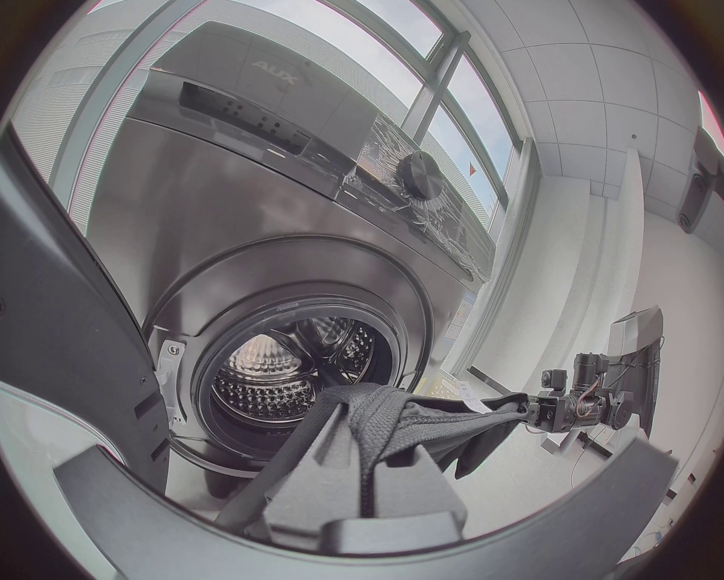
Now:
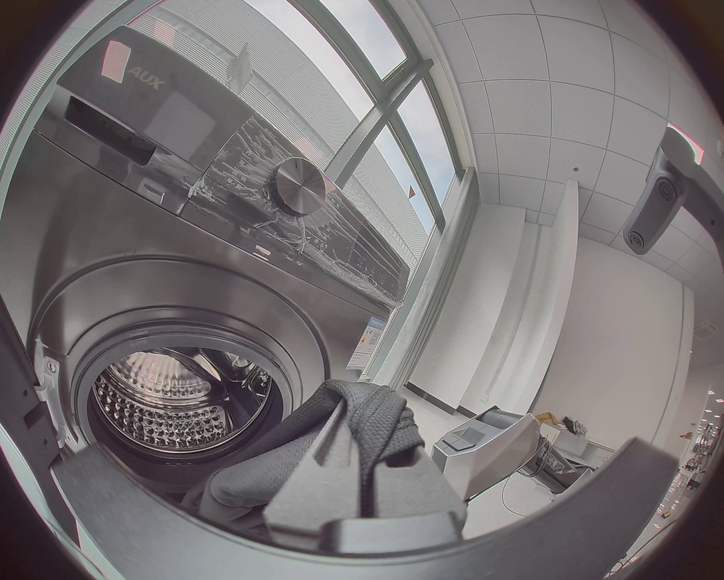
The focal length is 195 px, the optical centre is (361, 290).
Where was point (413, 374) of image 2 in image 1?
[477, 358]
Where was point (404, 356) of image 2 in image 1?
[470, 338]
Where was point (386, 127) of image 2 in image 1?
[439, 107]
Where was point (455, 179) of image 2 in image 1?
[513, 152]
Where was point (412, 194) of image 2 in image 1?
[472, 171]
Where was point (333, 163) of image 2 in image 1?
hidden
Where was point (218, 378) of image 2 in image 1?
[309, 355]
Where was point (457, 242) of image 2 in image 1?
[522, 219]
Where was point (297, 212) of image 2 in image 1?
[427, 197]
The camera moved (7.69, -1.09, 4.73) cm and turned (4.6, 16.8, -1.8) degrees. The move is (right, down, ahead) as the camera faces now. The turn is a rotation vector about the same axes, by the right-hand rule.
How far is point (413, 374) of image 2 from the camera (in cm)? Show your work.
Same point in image 1: (477, 358)
Lens distortion: too large to triangulate
Depth ~ 226.1 cm
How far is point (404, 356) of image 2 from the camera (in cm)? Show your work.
Same point in image 1: (470, 338)
Lens distortion: too large to triangulate
Depth ~ 185.8 cm
